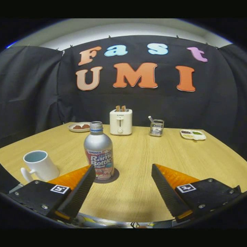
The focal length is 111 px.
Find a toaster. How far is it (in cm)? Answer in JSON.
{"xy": [120, 121], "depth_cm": 67.7}
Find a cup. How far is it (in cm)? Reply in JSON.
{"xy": [40, 165], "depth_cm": 20.8}
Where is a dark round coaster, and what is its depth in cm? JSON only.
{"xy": [113, 177], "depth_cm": 28.6}
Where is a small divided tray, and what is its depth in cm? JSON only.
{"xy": [192, 135], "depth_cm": 58.4}
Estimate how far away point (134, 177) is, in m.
0.287
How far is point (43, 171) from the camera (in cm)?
21.3
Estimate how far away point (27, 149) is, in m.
0.393
